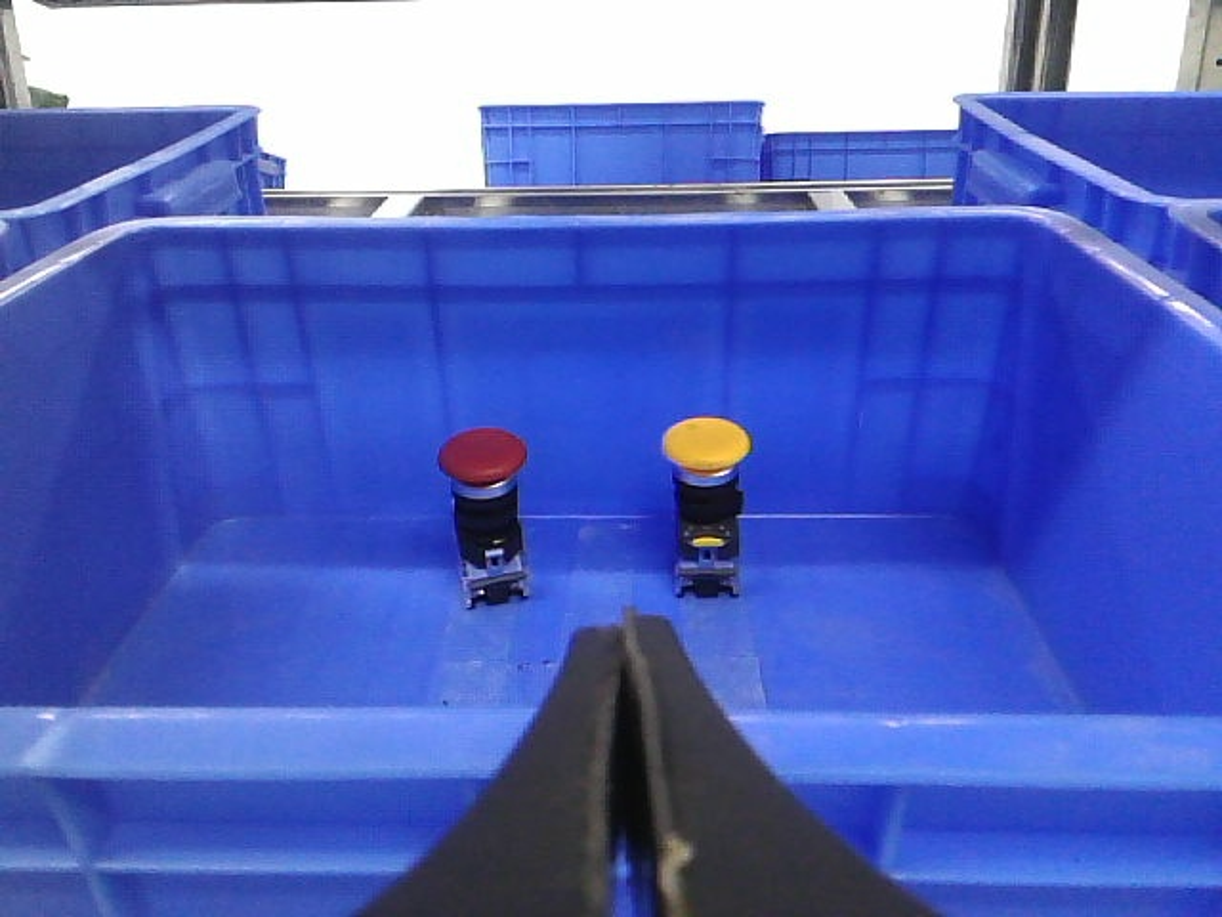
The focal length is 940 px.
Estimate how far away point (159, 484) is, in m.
0.451
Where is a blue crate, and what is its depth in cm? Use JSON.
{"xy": [167, 696], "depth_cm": 38.9}
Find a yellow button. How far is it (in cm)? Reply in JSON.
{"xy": [701, 444], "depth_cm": 40.9}
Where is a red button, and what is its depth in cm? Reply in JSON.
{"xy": [482, 457], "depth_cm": 40.9}
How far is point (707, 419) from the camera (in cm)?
42.4
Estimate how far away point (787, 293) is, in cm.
43.4
